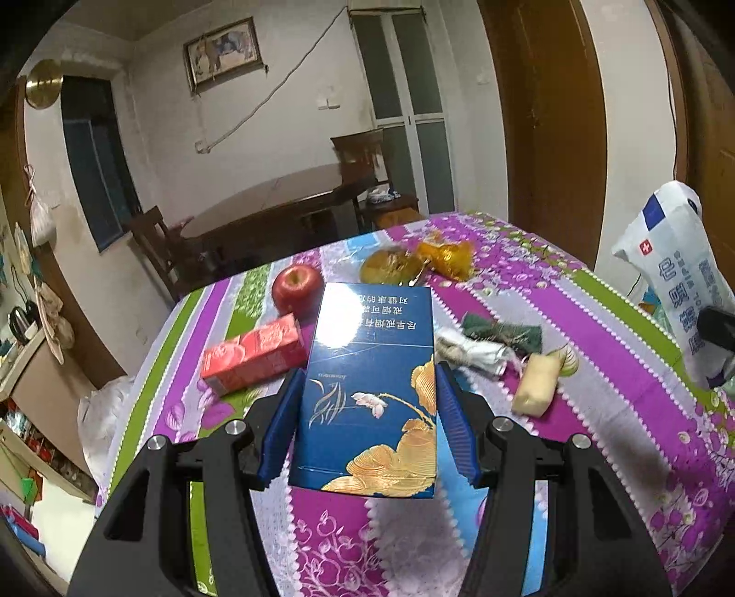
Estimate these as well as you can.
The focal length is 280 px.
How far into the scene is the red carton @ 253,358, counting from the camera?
Roughly 29.2 centimetres from the viewpoint.
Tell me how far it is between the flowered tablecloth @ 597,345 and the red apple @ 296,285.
Around 38.7 centimetres.
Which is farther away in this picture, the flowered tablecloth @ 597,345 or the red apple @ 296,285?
The red apple is farther.
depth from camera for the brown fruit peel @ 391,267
Somewhere near 40.0 centimetres.
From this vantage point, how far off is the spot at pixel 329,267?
52.3 centimetres from the camera.
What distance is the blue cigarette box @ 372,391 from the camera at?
Depth: 10.8 centimetres.
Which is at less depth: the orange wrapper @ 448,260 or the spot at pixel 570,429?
The spot at pixel 570,429.
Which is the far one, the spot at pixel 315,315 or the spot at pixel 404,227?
The spot at pixel 404,227, it's more distant.
